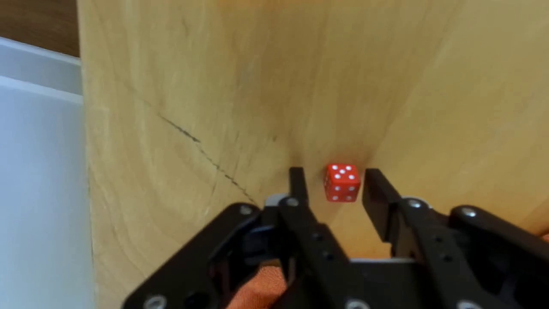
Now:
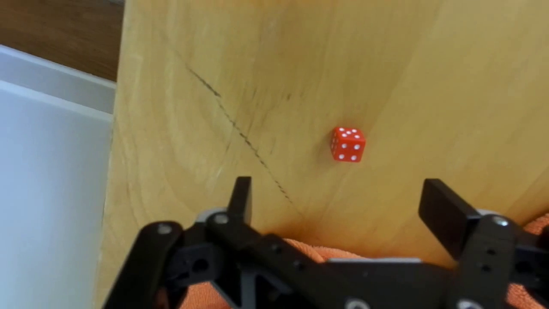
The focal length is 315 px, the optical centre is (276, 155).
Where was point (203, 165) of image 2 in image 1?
[190, 206]
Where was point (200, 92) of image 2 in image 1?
[178, 139]
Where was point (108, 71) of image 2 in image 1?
hidden
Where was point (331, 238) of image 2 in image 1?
hidden
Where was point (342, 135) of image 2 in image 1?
[335, 176]
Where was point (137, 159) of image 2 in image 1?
[119, 204]
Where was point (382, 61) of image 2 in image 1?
[377, 97]
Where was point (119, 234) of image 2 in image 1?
[112, 270]
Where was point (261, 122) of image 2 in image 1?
[247, 163]
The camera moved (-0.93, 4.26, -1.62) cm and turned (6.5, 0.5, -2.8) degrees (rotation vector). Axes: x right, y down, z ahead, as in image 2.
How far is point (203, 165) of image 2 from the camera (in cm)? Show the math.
Match in image 1: (190, 206)
Lens distortion: small
Corrected for the turn = (190, 206) rotated by (-6.5, -0.5, 2.8) degrees = (182, 239)
Shift in y = 239 - 165 = 74 px
Pixels from centre = 239 - 155 = 84 px
Depth = (focal length * move down - pixels from centre * move ahead) / shift = (315 * 4.26 - 84 * (-1.62)) / 74 = (1341.9 - (-136.08)) / 74 = 1477.98 / 74 = 20.0 cm
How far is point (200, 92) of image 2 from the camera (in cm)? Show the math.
Match in image 1: (178, 139)
Lens distortion: small
Corrected for the turn = (178, 139) rotated by (-6.5, -0.5, 2.8) degrees = (175, 170)
Shift in y = 170 - 92 = 78 px
Pixels from centre = 170 - 155 = 15 px
Depth = (focal length * move down - pixels from centre * move ahead) / shift = (315 * 4.26 - 15 * (-1.62)) / 78 = (1341.9 - (-24.3)) / 78 = 1366.2 / 78 = 17.5 cm
